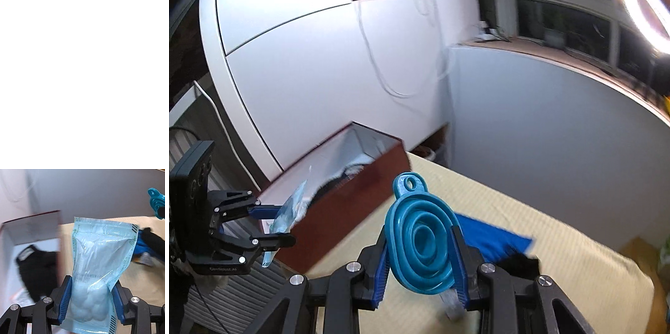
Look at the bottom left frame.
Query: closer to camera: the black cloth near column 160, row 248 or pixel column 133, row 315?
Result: pixel column 133, row 315
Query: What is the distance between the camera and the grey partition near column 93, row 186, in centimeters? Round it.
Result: Close to 63cm.
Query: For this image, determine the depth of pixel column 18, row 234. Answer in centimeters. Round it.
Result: It's 32cm away.
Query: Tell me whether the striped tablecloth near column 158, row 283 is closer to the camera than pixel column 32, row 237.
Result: yes
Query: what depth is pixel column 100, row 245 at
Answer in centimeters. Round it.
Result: That's 12cm.
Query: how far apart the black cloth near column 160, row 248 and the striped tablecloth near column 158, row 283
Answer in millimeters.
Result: About 100mm.
